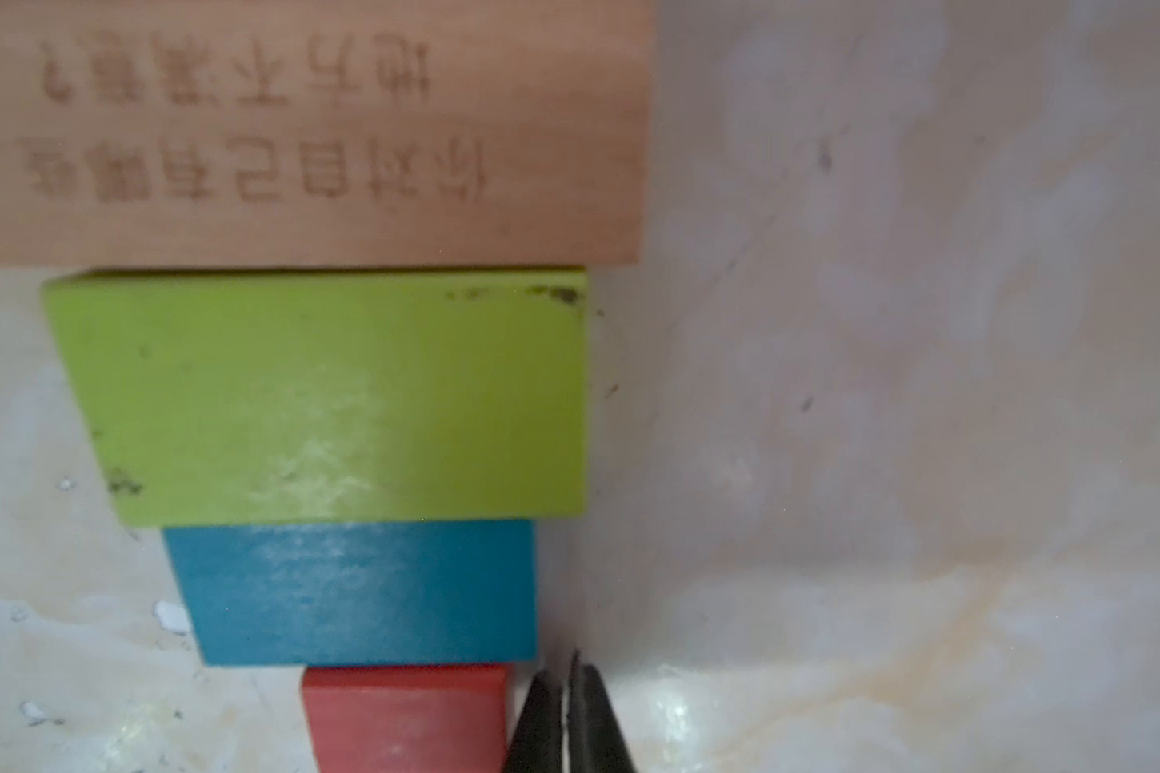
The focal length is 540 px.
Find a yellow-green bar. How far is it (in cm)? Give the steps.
Pixel: (280, 399)
Endpoints: (78, 400), (585, 396)
Apparent size = sqrt((585 - 78)^2 + (400 - 396)^2) = 507 px
Real size ≈ 5.9 cm
Depth = focal length * real size / apparent size = 540 * 5.9 / 507 = 6.3 cm
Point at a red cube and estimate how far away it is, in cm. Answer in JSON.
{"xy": [408, 728], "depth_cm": 8.0}
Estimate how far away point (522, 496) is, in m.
0.069
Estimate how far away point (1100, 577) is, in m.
0.094
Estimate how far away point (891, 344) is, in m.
0.078
